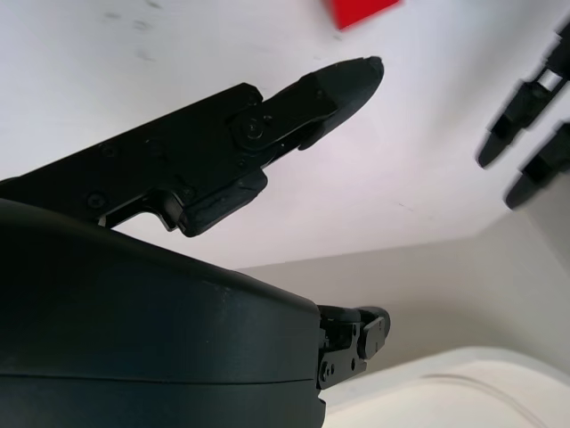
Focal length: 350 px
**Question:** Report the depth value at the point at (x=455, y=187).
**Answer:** 63.8 cm

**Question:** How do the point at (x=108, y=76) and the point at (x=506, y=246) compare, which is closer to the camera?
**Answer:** the point at (x=108, y=76)

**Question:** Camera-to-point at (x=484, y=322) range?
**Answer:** 111.3 cm

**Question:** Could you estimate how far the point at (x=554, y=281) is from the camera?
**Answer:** 124.0 cm

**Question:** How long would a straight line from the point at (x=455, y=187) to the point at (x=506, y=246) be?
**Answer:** 80.1 cm

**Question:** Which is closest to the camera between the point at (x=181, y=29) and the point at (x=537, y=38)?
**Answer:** the point at (x=181, y=29)

